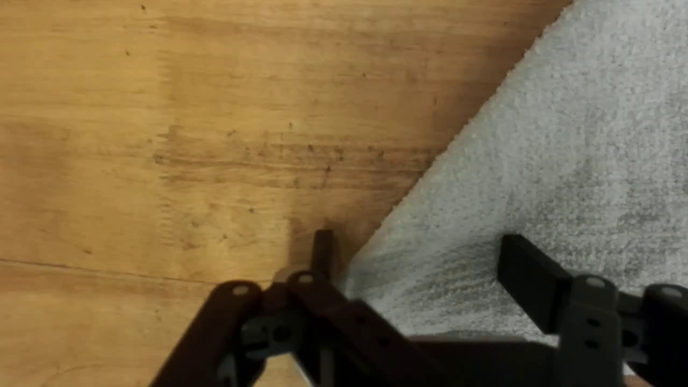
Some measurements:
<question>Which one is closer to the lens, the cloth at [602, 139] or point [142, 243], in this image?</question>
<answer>Going with the cloth at [602, 139].</answer>
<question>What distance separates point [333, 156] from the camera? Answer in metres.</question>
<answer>I'd estimate 0.162 m.</answer>
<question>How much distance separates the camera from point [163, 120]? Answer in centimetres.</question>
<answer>Its depth is about 17.0 cm.</answer>
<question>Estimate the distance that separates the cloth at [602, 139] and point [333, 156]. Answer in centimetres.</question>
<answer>roughly 10.0 cm</answer>
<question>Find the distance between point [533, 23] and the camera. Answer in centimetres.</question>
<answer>About 14.1 cm.</answer>
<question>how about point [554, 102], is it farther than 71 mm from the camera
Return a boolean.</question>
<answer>True</answer>
